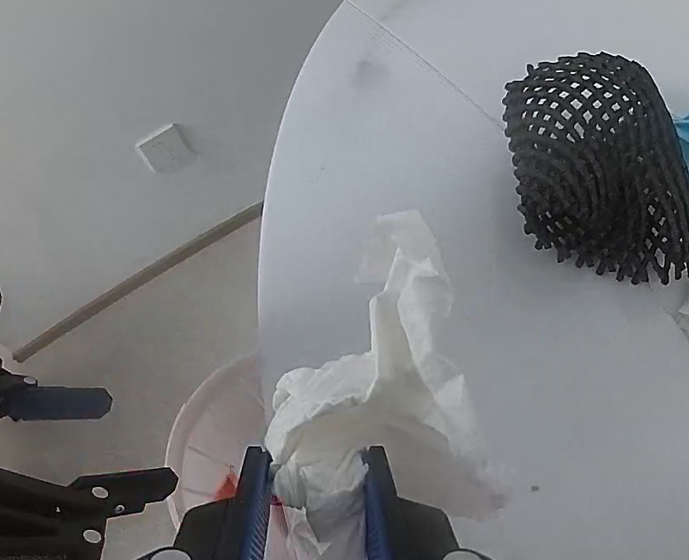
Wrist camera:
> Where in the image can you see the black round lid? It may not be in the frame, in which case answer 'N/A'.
N/A
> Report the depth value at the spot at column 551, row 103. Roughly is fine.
26 centimeters.
